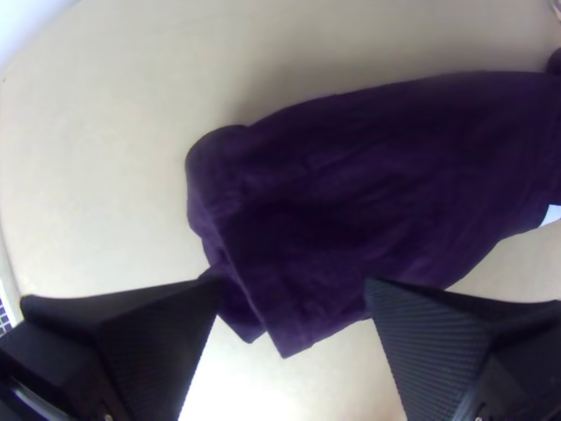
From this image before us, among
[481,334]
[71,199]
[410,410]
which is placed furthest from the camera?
[71,199]

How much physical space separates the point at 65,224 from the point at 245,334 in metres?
0.199

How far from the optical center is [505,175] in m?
0.158

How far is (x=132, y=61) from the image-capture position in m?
0.188

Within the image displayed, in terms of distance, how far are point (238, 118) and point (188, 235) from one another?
9.6 cm

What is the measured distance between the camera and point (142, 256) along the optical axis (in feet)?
0.643

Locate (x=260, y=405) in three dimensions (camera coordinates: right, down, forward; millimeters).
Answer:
(-21, 183, 204)

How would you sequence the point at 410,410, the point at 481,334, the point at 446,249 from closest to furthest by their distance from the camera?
the point at 481,334 < the point at 410,410 < the point at 446,249

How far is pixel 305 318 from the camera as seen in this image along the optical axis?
0.131 meters

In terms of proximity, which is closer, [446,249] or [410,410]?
[410,410]

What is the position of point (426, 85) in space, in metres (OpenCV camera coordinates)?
(0.107, -0.094, 0.162)

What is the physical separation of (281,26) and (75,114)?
0.207 meters

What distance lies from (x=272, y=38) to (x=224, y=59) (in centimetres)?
4.3

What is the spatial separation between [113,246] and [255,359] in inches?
6.04

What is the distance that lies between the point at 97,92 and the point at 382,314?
0.274 meters

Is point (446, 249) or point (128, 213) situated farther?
point (128, 213)

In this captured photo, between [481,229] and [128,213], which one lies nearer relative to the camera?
[481,229]

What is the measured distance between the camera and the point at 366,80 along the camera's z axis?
0.630ft

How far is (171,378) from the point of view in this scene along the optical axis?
70mm

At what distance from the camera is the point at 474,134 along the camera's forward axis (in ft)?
0.531

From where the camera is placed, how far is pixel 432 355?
0.196 feet

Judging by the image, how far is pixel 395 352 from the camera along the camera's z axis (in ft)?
0.270

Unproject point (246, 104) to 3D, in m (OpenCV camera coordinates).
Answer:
(-0.026, -0.080, 0.192)
